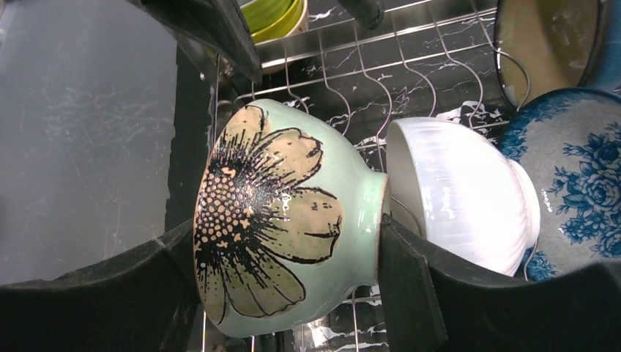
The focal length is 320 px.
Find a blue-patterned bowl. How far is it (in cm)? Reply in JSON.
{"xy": [562, 137], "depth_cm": 20.9}
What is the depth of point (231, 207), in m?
0.11
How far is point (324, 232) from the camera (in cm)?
11.7
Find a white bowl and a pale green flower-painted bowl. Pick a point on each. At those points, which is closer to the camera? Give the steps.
White bowl: at (464, 188), depth ≈ 14.5 cm
Pale green flower-painted bowl: at (291, 202), depth ≈ 11.5 cm
Depths: 11.5 < 14.5
Closer: pale green flower-painted bowl
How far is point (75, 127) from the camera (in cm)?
44.7
